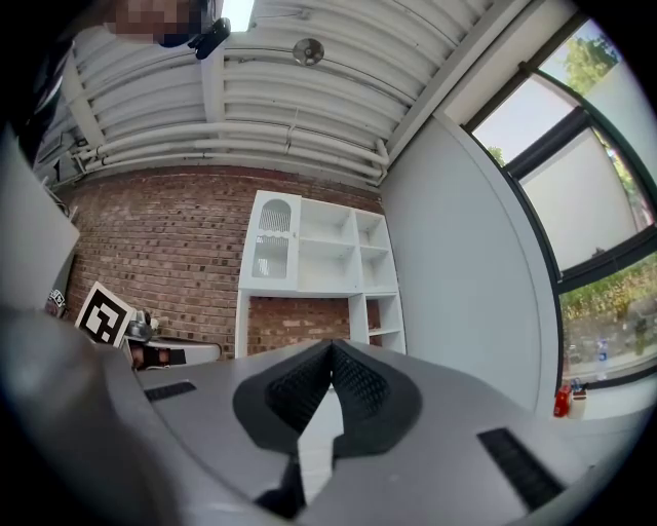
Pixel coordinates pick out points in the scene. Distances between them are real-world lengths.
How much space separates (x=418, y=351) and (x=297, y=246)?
127.2 cm

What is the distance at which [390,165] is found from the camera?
1.650 meters

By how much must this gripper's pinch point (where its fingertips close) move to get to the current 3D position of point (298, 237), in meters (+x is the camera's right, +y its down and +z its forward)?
(-0.188, -0.206, 0.794)

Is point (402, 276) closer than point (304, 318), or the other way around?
point (304, 318)

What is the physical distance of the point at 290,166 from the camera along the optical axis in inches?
57.12

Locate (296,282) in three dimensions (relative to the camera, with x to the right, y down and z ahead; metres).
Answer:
(-0.185, 0.097, 0.807)

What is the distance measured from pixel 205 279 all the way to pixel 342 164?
1.550m

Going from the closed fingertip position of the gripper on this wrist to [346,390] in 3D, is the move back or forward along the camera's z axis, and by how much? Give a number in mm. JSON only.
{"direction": "back", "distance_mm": 25}

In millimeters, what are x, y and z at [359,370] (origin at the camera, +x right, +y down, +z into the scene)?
(15, 56, 72)

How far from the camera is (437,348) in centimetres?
94.3

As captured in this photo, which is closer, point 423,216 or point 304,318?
point 304,318

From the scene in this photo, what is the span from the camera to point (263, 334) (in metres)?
0.936

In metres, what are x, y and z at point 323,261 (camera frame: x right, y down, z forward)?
(-0.056, -0.017, 1.192)

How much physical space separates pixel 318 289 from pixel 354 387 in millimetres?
792

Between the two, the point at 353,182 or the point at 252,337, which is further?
the point at 353,182

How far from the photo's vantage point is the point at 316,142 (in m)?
1.163

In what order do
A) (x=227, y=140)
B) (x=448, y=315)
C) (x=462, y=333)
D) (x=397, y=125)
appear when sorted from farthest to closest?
(x=397, y=125) > (x=227, y=140) > (x=448, y=315) > (x=462, y=333)

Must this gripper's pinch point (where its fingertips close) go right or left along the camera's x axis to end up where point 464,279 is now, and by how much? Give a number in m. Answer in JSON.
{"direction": "right", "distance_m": 0.890}

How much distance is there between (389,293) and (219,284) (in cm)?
117.9

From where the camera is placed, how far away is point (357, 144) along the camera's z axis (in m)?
1.524

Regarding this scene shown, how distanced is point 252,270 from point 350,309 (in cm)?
70.3

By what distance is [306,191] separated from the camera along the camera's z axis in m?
1.471

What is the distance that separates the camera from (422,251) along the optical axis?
121.0cm

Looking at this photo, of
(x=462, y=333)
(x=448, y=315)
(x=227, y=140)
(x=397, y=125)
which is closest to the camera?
(x=462, y=333)

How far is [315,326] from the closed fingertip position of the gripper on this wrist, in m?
1.049

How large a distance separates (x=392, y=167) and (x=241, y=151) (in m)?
1.653

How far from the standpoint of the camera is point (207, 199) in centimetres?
109.1
